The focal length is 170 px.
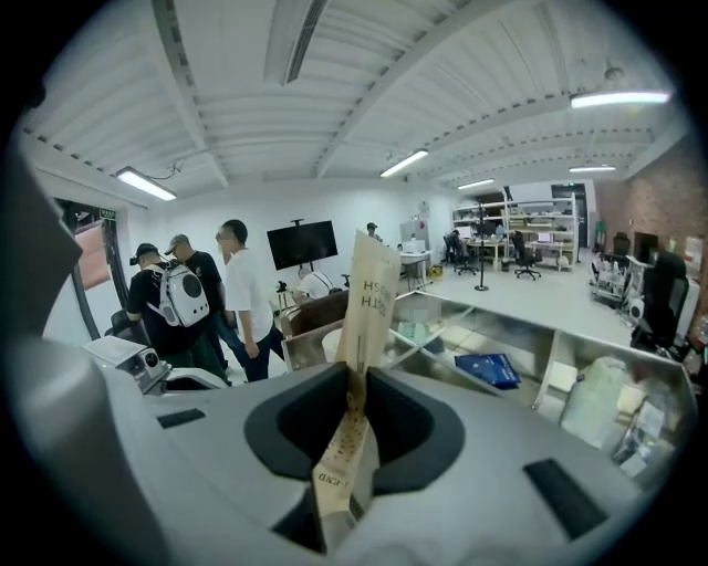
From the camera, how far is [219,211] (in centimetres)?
249.8

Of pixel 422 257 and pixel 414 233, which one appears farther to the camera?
pixel 414 233

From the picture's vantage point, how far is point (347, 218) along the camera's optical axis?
341.7cm

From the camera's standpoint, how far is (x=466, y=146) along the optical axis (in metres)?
2.236

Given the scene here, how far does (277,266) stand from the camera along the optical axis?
2863mm

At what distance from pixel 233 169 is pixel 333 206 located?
200.4cm

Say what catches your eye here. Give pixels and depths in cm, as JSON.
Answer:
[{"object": "packet", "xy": [366, 322], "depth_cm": 11.3}]

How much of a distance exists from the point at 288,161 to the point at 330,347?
3334 mm

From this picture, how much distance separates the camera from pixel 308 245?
9.966 ft

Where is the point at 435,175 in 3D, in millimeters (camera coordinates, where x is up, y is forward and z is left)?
(2655, 3571, -2027)

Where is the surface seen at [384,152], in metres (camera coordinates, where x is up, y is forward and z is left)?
(2.329, 2.568, -0.529)

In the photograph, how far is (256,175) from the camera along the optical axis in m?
2.628

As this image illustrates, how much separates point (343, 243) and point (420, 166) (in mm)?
2599

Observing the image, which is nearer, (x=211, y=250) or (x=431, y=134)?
(x=431, y=134)

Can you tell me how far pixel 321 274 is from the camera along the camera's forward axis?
104.80 inches

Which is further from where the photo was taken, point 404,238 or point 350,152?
point 404,238

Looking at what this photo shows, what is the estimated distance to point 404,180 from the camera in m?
3.794

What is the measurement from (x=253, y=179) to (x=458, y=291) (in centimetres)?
447.9
